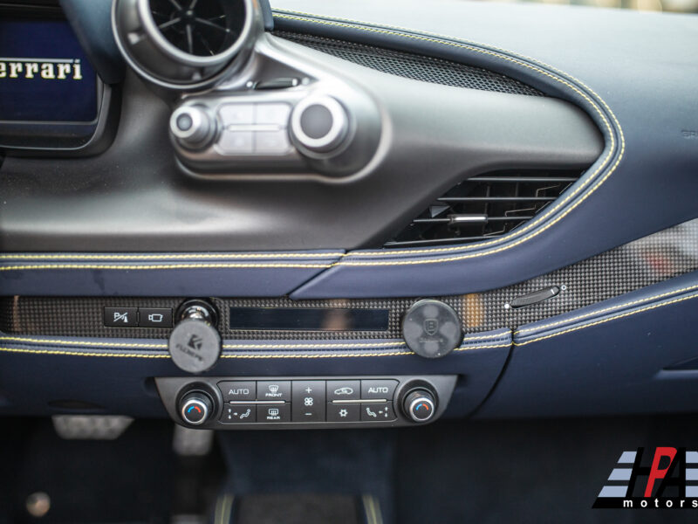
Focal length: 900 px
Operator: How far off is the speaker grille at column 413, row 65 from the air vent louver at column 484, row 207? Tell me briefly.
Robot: approx 126 millimeters
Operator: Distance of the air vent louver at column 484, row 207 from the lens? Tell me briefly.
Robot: I'd say 709 millimeters.
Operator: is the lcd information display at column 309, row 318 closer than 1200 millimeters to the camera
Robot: yes
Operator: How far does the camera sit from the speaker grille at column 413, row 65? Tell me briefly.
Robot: Maybe 717 millimeters.
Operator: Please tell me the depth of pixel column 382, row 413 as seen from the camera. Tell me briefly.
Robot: Depth: 736 millimeters.
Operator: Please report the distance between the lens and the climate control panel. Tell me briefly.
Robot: It's about 732 millimeters away.
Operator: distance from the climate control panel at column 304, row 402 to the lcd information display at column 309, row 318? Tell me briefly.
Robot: I get 70 millimeters.
